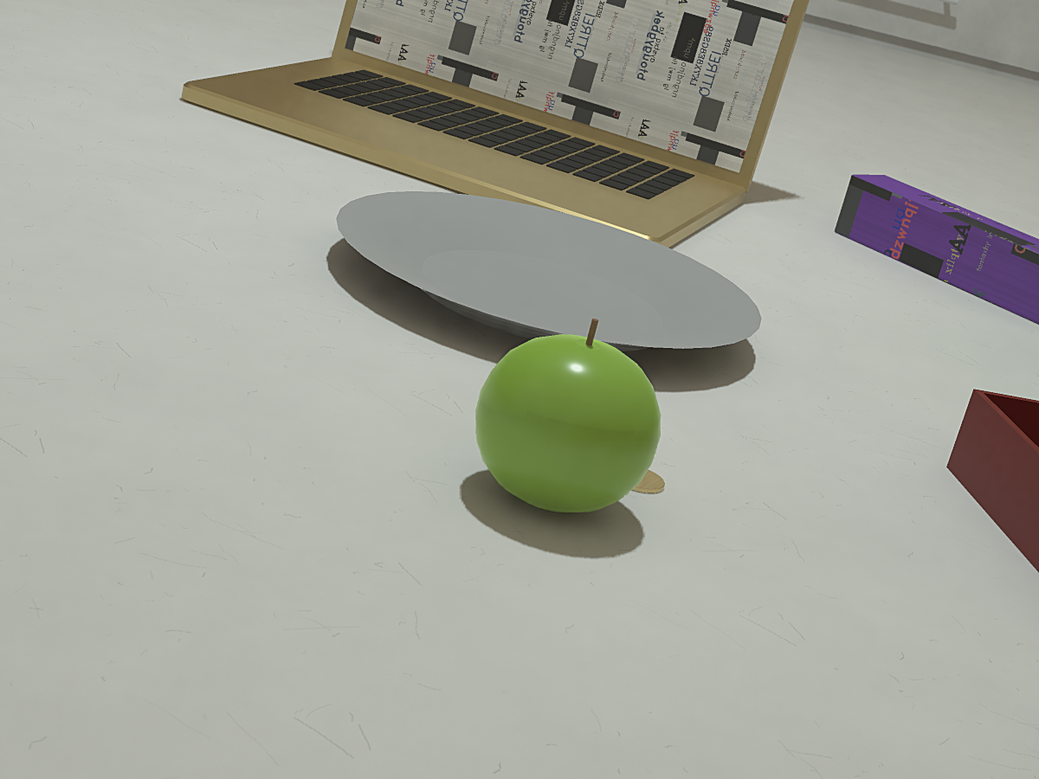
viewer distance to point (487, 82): 133 cm
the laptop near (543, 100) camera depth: 132 cm
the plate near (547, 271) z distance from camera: 99 cm
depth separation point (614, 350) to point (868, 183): 55 cm
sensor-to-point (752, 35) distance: 126 cm
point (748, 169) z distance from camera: 128 cm
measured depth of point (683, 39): 128 cm
